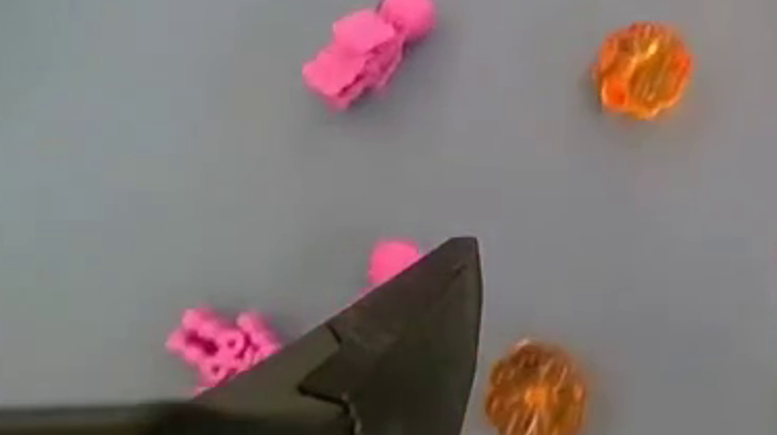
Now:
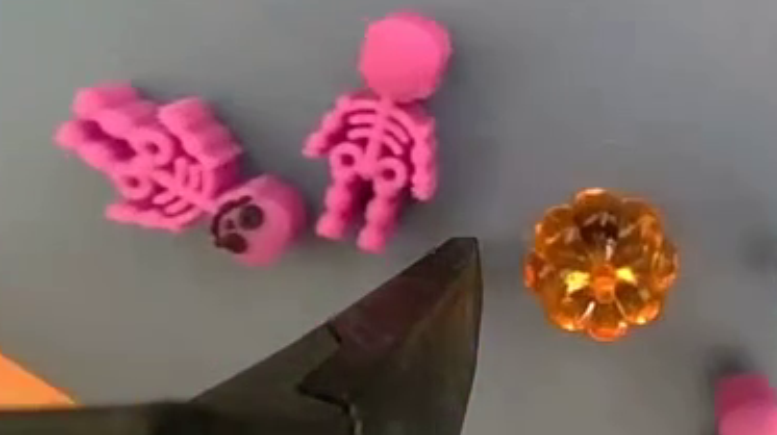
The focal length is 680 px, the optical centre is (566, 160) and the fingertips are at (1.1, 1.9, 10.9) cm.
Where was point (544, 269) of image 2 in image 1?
[496, 402]
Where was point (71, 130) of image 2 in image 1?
[178, 337]
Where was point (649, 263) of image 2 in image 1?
[569, 386]
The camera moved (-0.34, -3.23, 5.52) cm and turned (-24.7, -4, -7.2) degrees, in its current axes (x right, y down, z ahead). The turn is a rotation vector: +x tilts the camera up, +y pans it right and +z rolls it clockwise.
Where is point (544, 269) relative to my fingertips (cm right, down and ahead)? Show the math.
In image 1: (496, 402)
Lens distortion: small
Corrected for the turn = (496, 402) rotated by (24.7, 4, 7.2) degrees = (537, 92)
Shift in y = 92 - 269 = -177 px
Pixels from centre = 92 - 160 = -68 px
Depth = (focal length × move down - pixels from centre × move ahead) / shift = (680 × (-3.23) - (-68) × 5.52) / (-177) = (-2196.4 - (-375.36)) / (-177) = -1821.04 / (-177) = 10.3 cm
Right of the camera = (x - centre x) × depth / focal length = (544 - 566) × 10.3 / 680 = -0.3 cm
Down from the camera = (y - centre y) × depth / focal length = (269 - 160) × 10.3 / 680 = 1.7 cm
From the fingertips = (right, down, depth) - fingertips = (-0.3, 1.7, 10.3) - (1.1, 1.9, 10.9) = (-1.4, -0.2, -0.6) cm
Between the fingers? yes
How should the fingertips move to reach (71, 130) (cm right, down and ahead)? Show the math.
In image 1: (178, 337)
Lens distortion: small
Corrected for the turn = (178, 337) rotated by (24.7, 4, 7.2) degrees = (240, -7)
Shift in x = 240 - 71 = 169 px
Pixels from centre = 240 - 566 = -326 px
Depth = (focal length × move right - pixels from centre × move ahead) / shift = (680 × (-0.34) - (-326) × 5.52) / 169 = (-231.2 - (-1799.52)) / 169 = 1568.32 / 169 = 9.3 cm
Right of the camera = (x - centre x) × depth / focal length = (71 - 566) × 9.3 / 680 = -6.8 cm
Down from the camera = (y - centre y) × depth / focal length = (130 - 160) × 9.3 / 680 = -0.4 cm
From the fingertips = (right, down, depth) - fingertips = (-6.8, -0.4, 9.3) - (1.1, 1.9, 10.9) = (-7.9, -2.3, -1.6) cm
Between the fingers? no
